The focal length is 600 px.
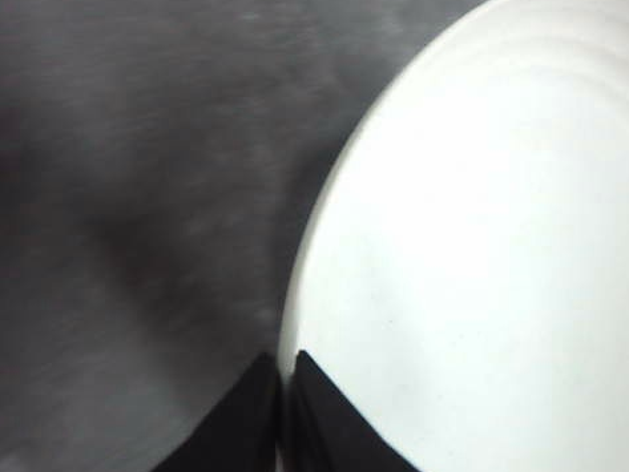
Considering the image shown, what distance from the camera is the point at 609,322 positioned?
191 millimetres

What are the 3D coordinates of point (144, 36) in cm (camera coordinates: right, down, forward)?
(-9.1, -10.7, 31.8)

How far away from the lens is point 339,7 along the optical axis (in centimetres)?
38.8

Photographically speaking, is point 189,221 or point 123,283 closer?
point 123,283

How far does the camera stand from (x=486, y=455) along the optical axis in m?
0.17

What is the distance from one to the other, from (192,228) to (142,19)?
0.12m

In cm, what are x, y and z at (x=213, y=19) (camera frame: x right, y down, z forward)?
(-5.8, -12.4, 34.1)

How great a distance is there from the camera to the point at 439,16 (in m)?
0.43

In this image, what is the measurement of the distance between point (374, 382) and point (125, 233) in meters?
0.17

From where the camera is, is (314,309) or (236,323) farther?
(236,323)

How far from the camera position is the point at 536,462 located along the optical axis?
6.94 inches

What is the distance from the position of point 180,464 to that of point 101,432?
7.40 inches

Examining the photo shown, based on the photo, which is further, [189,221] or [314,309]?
[189,221]

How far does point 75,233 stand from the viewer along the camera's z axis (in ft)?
0.88

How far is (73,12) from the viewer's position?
0.996 ft

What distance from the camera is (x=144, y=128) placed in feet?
0.99

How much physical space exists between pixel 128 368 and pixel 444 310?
15.5 cm

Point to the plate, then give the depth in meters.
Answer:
(516,278), 0.173 meters
